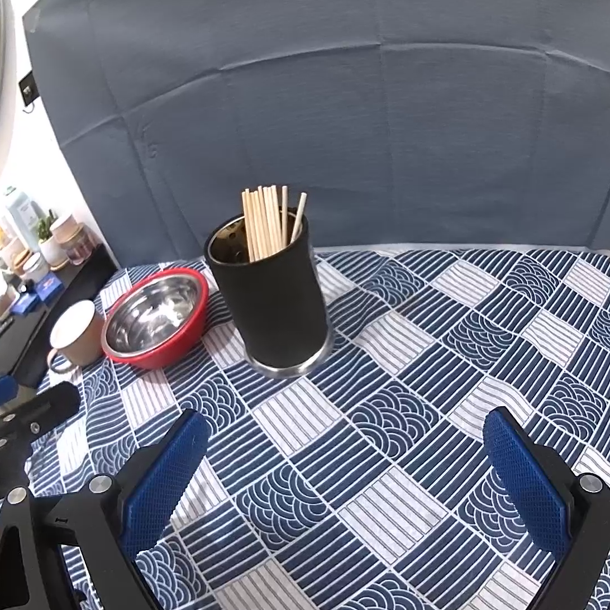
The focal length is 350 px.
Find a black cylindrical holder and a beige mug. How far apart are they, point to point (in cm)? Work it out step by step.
Black cylindrical holder: at (278, 304), depth ~ 33.0 cm
Beige mug: at (77, 335), depth ~ 40.6 cm
Offset in the image plane ~ 33.8 cm
Depth offset = 40.6 - 33.0 = 7.6 cm
Straight-line distance = sqrt(offset in the image plane**2 + depth offset**2) = sqrt(33.8**2 + 7.6**2) = 34.6 cm
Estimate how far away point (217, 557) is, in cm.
25.5
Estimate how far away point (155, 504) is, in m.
0.07
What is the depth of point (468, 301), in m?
0.45
